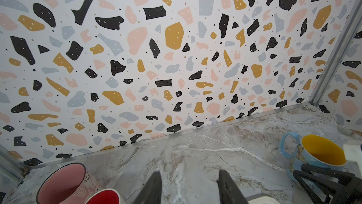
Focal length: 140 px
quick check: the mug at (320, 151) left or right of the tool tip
Right

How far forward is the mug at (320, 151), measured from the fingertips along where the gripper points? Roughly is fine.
20 centimetres

